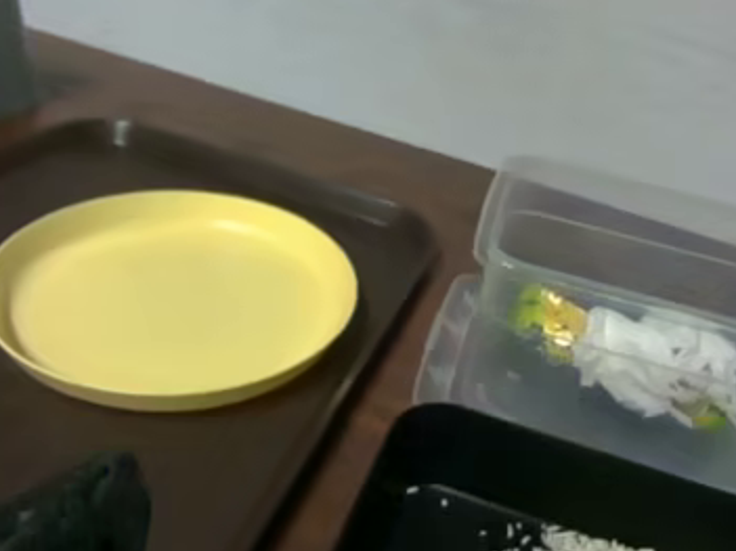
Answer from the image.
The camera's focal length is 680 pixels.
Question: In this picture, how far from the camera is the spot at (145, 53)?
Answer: About 27.9 in.

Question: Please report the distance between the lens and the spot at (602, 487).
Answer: About 11.0 in.

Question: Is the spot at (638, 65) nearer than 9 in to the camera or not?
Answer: No.

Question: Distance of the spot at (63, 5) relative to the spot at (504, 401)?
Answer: About 24.6 in.

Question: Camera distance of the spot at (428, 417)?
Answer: About 11.5 in.

